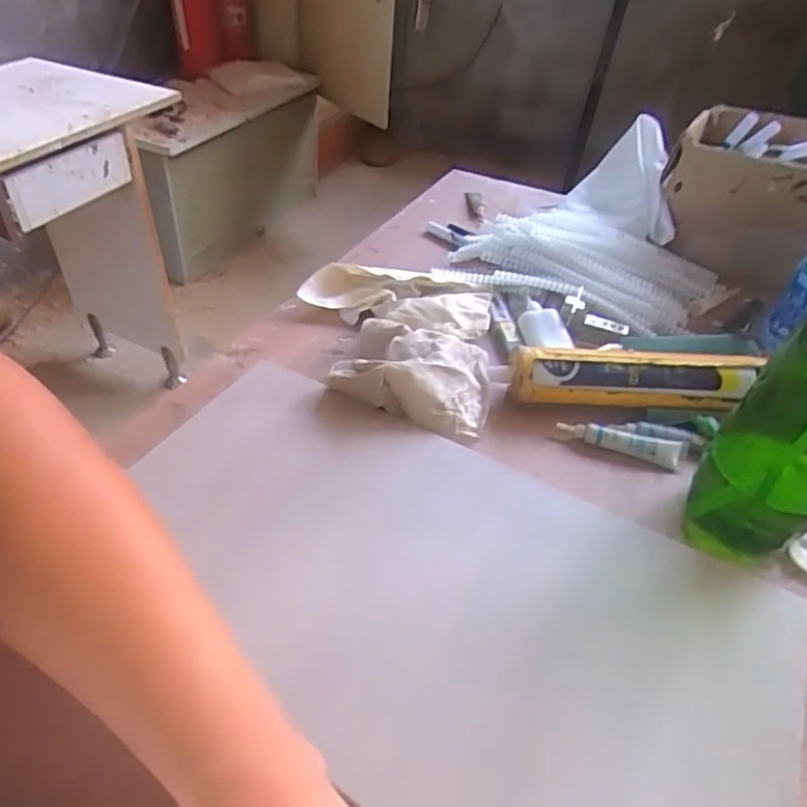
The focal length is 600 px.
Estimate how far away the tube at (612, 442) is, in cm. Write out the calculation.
Endpoints: (556, 428), (683, 455)
Real size ~ 12.0 cm
Apparent size = sqrt((683 - 556)**2 + (455 - 428)**2) = 130 px
Distance = focal length * real size / apparent size = 600 * 12.0 / 130 = 55.4 cm
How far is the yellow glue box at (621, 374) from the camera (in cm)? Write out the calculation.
Endpoints: (511, 374), (752, 382)
Real size ~ 23.4 cm
Apparent size = sqrt((752 - 511)**2 + (382 - 374)**2) = 241 px
Distance = focal length * real size / apparent size = 600 * 23.4 / 241 = 58.3 cm
